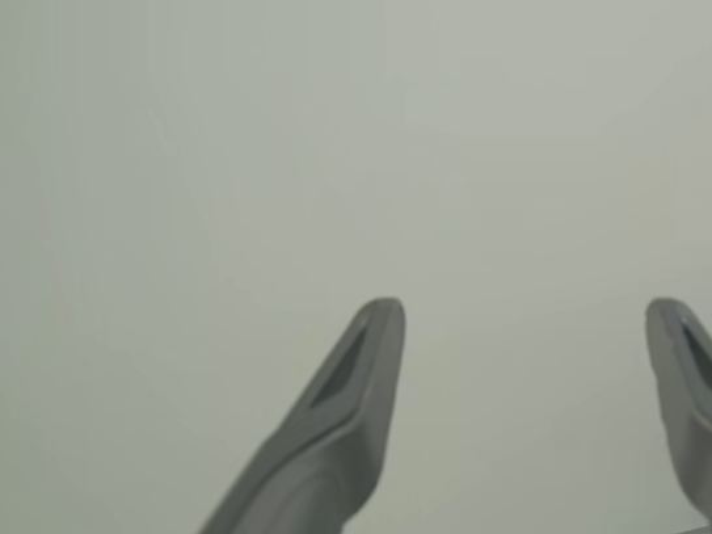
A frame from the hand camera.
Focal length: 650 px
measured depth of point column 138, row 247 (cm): 56.7
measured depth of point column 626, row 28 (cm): 51.3
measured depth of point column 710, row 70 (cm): 52.1
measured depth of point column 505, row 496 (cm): 65.4
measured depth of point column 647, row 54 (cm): 51.8
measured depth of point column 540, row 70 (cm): 52.4
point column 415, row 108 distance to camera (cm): 53.4
